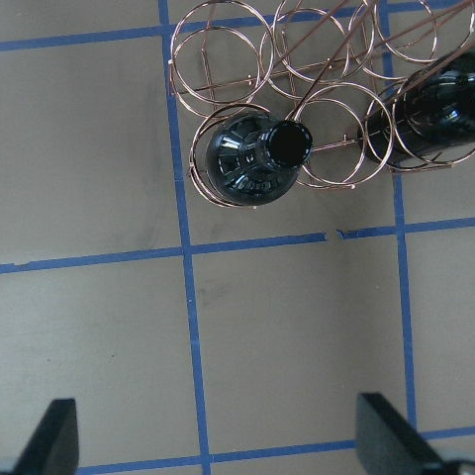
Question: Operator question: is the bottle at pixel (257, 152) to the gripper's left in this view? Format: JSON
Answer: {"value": false}

